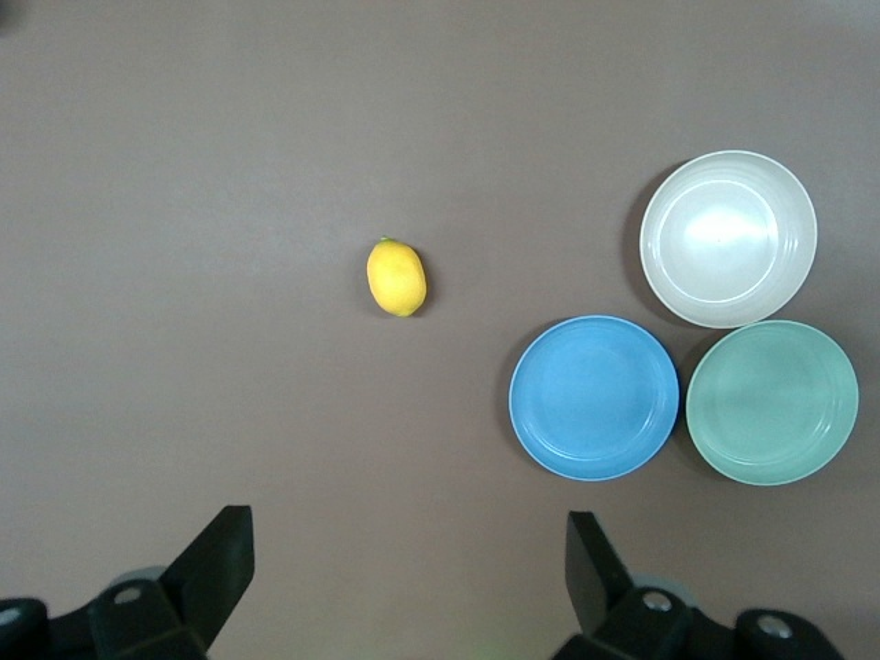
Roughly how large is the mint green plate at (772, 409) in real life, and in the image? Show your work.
Actual size ≈ 19.8 cm
Edge pixels: (710, 464), (834, 341)
Size in pixels = √((834 − 710)² + (464 − 341)²) = 175 px
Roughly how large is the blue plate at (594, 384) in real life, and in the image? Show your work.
Actual size ≈ 19.6 cm
Edge pixels: (509, 398), (678, 398)
Size in pixels = 678 − 509 = 169 px
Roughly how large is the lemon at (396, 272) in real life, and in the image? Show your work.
Actual size ≈ 8.2 cm
Edge pixels: (396, 241), (396, 315)
Size in pixels = 315 − 241 = 74 px
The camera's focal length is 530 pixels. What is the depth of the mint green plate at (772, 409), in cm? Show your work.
Depth = focal length × actual size / size in pixels = 530 × 19.8 / 175 = 60.0 cm
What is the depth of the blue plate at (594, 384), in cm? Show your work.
Depth = focal length × actual size / size in pixels = 530 × 19.6 / 169 = 61.5 cm
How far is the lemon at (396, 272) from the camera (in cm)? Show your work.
Depth = focal length × actual size / size in pixels = 530 × 8.2 / 74 = 58.7 cm
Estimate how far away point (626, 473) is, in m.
0.631
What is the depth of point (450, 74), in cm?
60.7
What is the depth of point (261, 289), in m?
0.643
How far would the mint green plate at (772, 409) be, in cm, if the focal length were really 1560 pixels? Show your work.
Depth = focal length × actual size / size in pixels = 1560 × 19.8 / 175 = 176.5 cm
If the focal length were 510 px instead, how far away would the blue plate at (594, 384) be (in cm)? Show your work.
Depth = focal length × actual size / size in pixels = 510 × 19.6 / 169 = 59.1 cm
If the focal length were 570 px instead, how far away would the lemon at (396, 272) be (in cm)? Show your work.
Depth = focal length × actual size / size in pixels = 570 × 8.2 / 74 = 63.2 cm
